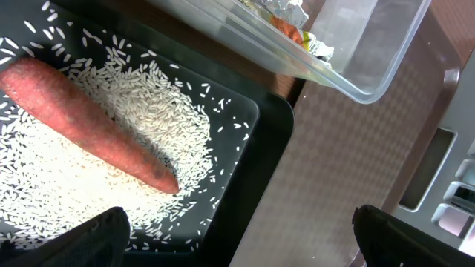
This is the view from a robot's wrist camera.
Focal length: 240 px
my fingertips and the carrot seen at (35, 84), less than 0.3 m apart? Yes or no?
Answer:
yes
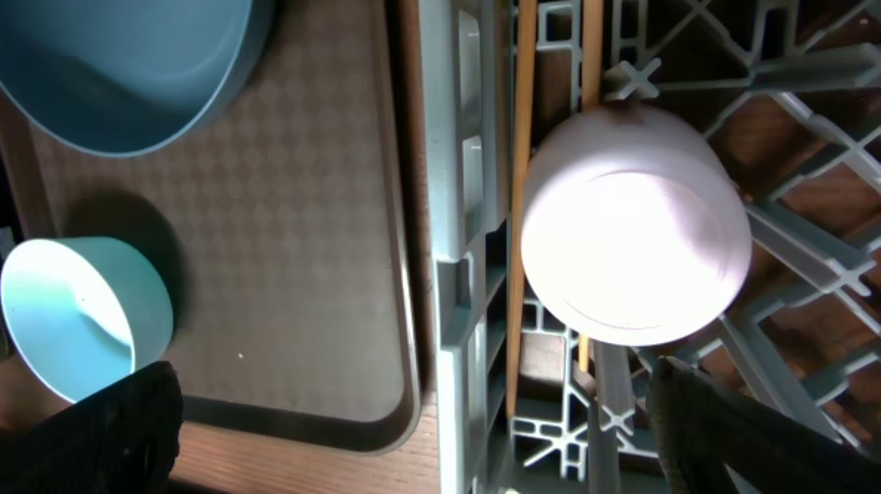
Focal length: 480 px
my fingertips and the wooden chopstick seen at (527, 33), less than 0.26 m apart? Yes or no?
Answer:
yes
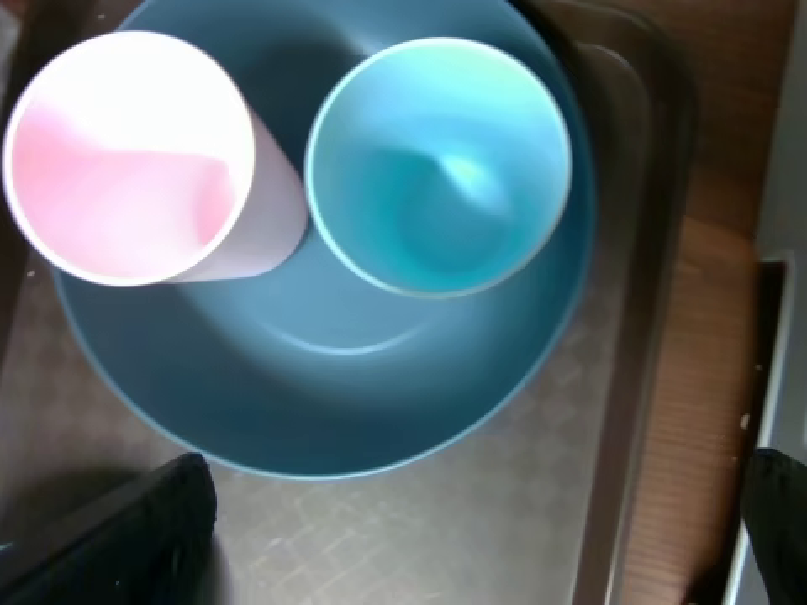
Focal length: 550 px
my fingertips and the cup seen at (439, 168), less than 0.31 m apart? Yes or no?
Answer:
yes
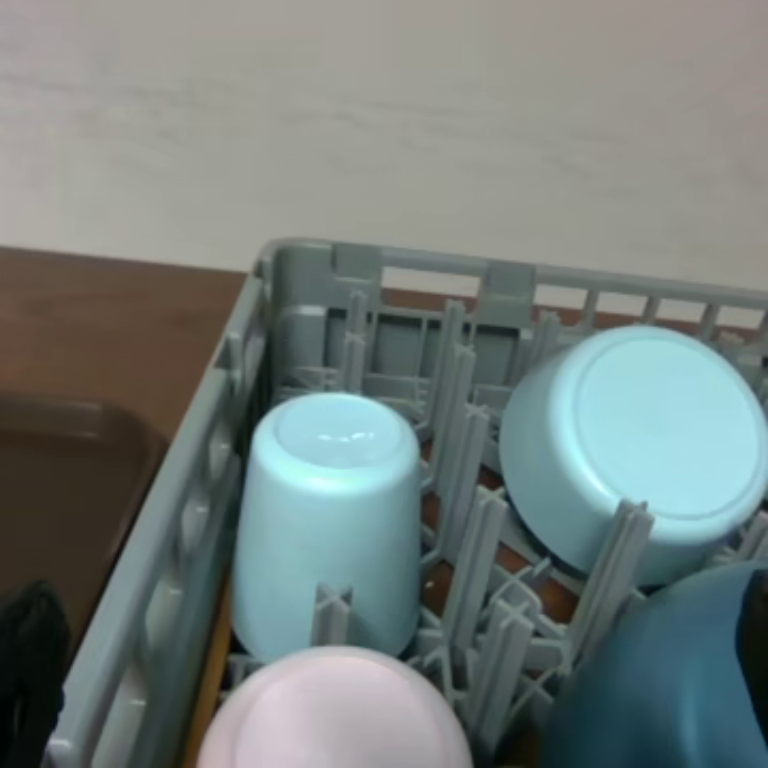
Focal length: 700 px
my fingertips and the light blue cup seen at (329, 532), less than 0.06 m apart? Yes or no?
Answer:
no
